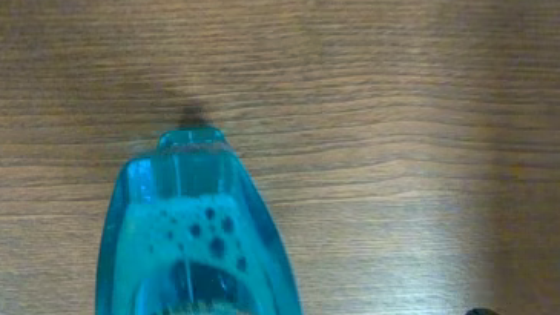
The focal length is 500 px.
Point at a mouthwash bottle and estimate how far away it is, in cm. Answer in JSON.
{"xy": [198, 312], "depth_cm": 7.3}
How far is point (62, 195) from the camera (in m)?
0.220
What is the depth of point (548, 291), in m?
0.234
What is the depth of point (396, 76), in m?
0.221
